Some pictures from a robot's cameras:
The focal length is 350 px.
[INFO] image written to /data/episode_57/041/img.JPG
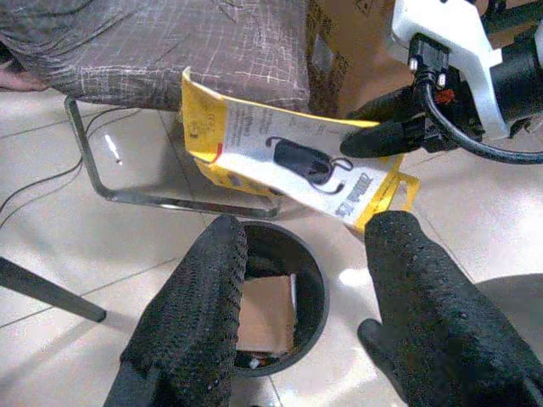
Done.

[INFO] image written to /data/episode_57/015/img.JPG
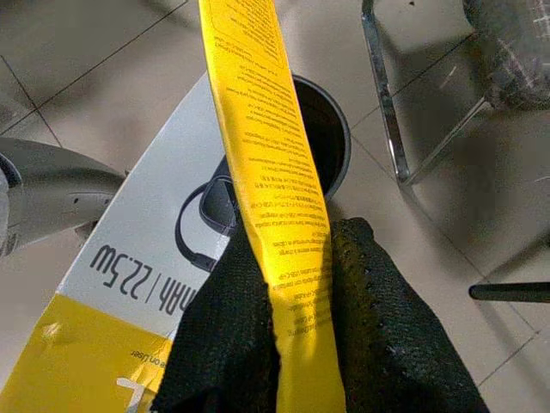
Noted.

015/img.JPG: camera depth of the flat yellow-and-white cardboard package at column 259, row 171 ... 7.9 cm.
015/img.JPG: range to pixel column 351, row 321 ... 6.7 cm.
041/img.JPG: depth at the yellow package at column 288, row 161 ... 27.8 cm.
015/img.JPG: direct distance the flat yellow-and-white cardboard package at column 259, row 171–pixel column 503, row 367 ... 77.5 cm.
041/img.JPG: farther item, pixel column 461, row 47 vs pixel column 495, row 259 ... Pixel column 495, row 259.
